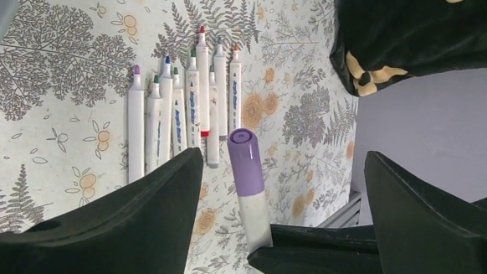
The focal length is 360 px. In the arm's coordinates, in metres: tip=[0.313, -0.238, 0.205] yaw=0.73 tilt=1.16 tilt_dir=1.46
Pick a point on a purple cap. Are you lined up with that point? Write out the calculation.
Purple cap: at (242, 162)
Spot straight below the gripper: (42, 108)
Offset right in the image ≈ -0.011 m (as if seen from straight overhead; perspective puts the point's pixel right of the landing spot)
Offset up in the image ≈ -0.002 m
Image right, in the arm's axes = (cos(yaw), sin(yaw)) = (cos(0.73), sin(0.73)) = (0.745, 0.667)
Image up, in the arm's axes = (-sin(yaw), cos(yaw)) = (-0.667, 0.745)
Move = offset right × image right + offset up × image up = -0.011 × (0.745, 0.667) + (-0.002) × (-0.667, 0.745) = (-0.007, -0.009) m
Target = tip + move = (0.313, -0.238) + (-0.007, -0.009) = (0.306, -0.247) m
Length of the move = √((-0.007)² + (-0.009)²) = 0.011 m
Lined up (within 0.02 m)? 0.011 < 0.02, so yes
